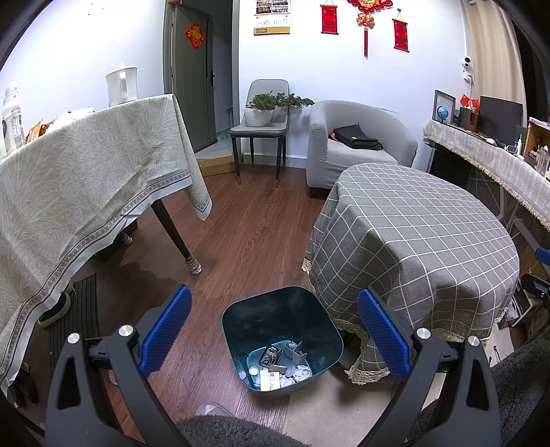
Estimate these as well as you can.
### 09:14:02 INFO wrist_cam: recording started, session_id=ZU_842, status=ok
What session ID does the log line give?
The session ID is ZU_842.

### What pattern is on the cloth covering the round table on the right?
The cloth has a checked pattern of pale lines on grey.

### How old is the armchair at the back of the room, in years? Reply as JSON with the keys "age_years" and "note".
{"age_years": null, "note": "The photo can't show how old the armchair is."}

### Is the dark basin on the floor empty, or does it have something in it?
It isn't empty; there are several small items in the bottom.

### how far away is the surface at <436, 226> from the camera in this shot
29.3 cm.

